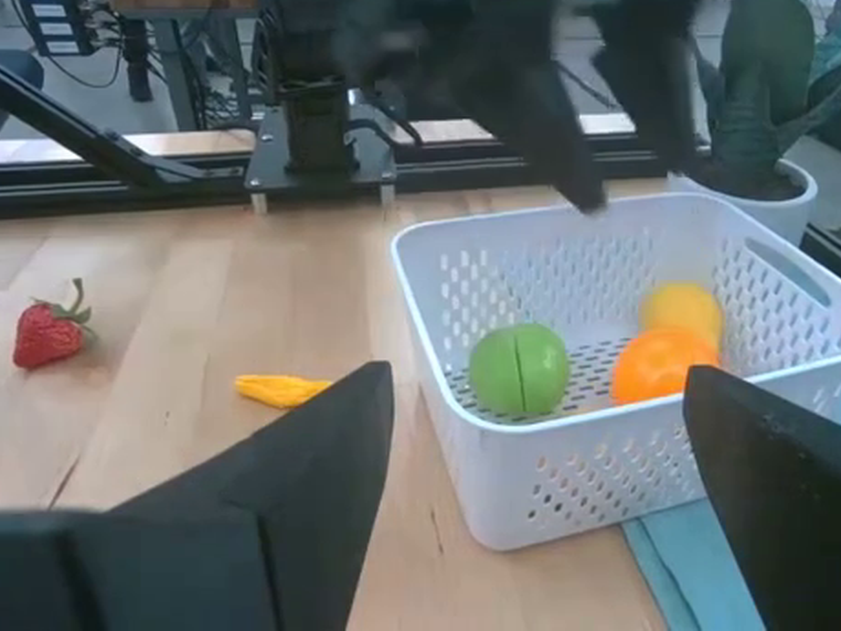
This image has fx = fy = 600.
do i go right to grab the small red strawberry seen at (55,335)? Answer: No
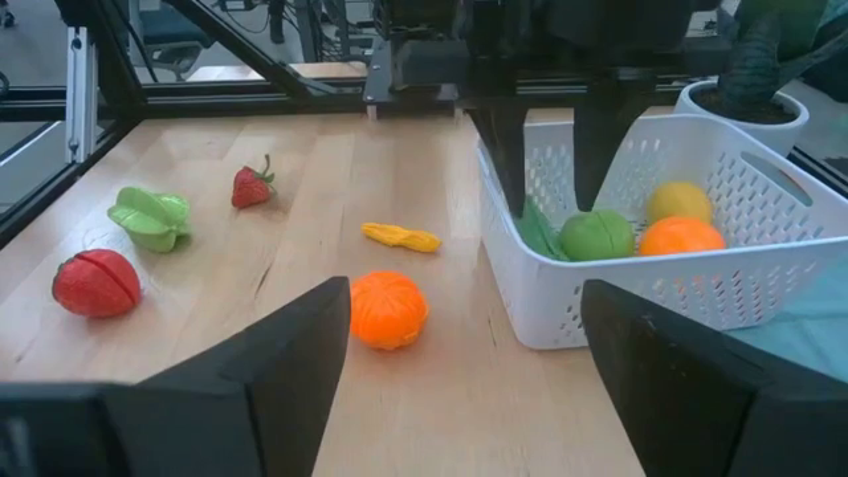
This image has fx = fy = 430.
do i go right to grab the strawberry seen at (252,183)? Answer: No
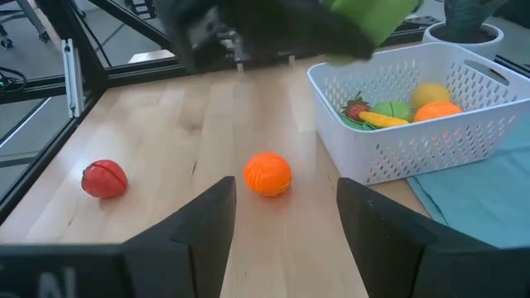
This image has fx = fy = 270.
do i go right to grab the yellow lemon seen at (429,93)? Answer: Yes
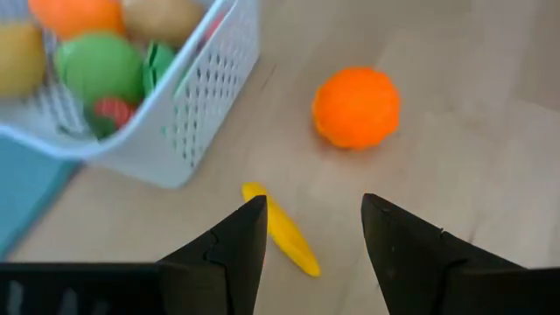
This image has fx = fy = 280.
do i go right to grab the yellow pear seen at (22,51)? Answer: No
